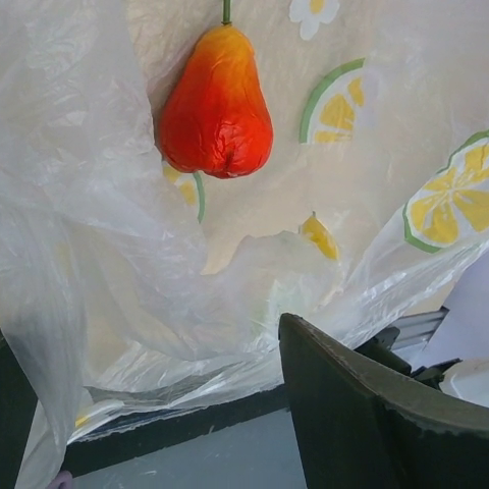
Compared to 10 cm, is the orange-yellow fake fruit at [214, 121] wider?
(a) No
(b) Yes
a
